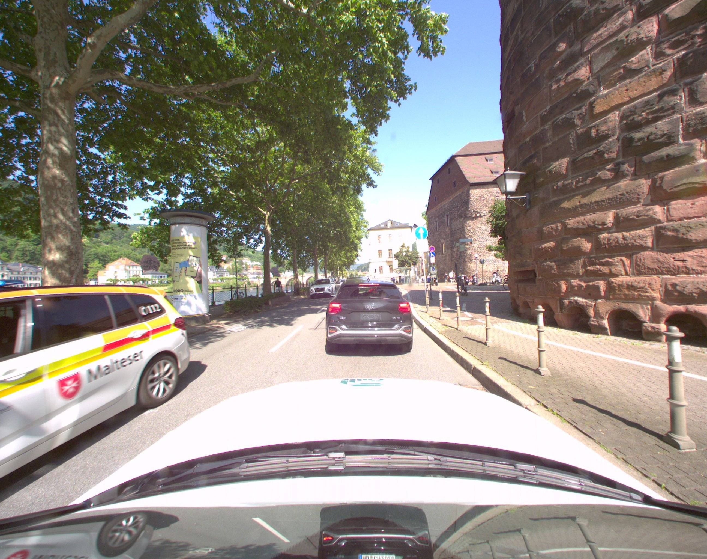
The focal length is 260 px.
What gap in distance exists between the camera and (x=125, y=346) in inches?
112

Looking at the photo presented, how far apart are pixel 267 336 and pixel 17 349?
17.5 ft

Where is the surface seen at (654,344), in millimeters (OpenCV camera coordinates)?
(4930, 1085, 4409)

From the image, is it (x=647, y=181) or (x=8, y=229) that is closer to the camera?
(x=647, y=181)

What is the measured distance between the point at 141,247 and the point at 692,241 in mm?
24605

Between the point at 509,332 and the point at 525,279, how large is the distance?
2.29 m

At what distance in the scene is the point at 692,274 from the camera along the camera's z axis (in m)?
4.17

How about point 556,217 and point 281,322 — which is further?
point 281,322

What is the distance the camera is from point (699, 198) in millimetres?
4083

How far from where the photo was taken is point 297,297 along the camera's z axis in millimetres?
25170

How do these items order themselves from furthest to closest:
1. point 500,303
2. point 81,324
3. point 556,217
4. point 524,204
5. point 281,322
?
point 500,303, point 281,322, point 524,204, point 556,217, point 81,324

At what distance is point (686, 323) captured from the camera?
452cm

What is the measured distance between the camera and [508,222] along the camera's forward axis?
7.66 meters

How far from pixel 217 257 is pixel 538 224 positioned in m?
20.2

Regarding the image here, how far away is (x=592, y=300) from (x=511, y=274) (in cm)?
256

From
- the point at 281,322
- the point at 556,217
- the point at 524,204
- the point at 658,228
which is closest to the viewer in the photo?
the point at 658,228

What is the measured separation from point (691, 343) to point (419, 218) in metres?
8.19

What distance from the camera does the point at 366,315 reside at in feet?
16.6

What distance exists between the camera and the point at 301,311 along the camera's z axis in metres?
12.9

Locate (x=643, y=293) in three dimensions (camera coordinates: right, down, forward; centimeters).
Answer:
(492, 26, 457)

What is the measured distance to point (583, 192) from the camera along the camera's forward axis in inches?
211

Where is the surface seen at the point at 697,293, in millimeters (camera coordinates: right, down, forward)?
(5252, 243, 4097)
